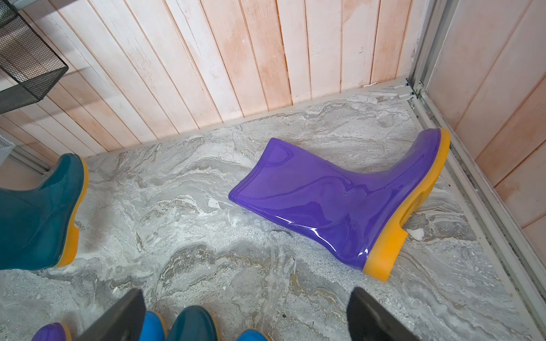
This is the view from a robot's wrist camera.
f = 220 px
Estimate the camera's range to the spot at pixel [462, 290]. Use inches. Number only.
12.5
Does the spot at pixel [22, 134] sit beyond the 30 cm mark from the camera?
Yes
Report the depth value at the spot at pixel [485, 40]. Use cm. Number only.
37.6
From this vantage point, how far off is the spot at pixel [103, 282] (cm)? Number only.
42.6
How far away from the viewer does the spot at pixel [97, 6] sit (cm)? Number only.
39.9
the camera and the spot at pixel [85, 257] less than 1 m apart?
Yes
